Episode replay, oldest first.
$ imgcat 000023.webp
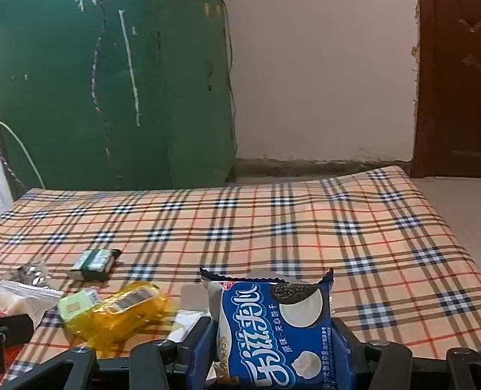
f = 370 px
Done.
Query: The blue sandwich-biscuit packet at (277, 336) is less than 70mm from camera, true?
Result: No
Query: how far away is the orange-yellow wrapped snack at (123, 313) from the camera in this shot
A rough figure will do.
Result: 361mm
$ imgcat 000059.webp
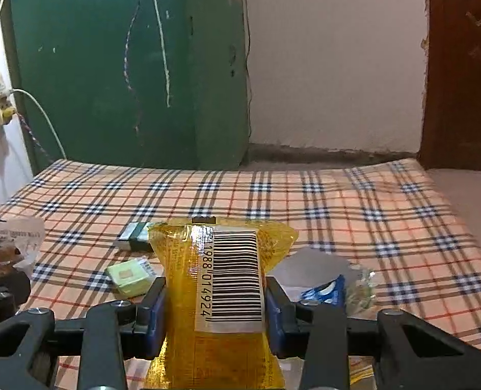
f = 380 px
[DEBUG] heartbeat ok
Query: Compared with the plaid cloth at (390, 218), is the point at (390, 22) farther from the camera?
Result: Yes
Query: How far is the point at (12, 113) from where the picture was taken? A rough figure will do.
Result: 961mm
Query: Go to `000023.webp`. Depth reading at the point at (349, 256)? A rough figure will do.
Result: 489mm
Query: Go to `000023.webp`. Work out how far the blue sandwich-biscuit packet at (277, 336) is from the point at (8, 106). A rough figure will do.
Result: 1156mm
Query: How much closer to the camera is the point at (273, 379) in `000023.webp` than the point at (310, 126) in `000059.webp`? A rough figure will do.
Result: 1657mm
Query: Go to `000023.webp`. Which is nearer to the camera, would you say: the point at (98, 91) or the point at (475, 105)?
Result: The point at (98, 91)
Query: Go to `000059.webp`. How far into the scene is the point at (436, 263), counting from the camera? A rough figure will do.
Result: 474mm
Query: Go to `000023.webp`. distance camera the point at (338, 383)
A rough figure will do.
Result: 102mm
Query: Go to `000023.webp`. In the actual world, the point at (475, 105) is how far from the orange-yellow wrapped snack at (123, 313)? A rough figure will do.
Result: 1769mm
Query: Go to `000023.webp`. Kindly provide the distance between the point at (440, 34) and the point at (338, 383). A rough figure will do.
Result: 1746mm
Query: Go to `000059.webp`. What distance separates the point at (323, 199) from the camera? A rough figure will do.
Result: 661mm
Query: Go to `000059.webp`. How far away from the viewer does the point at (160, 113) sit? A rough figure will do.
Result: 971mm
